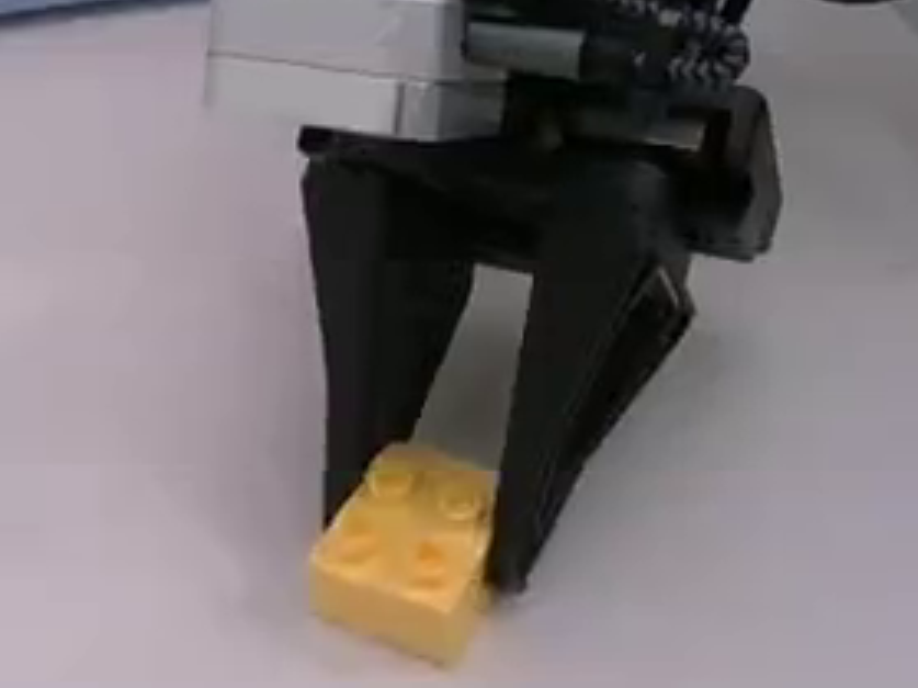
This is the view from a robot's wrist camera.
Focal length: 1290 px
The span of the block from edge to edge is 3 cm.
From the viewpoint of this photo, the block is 26 cm away.
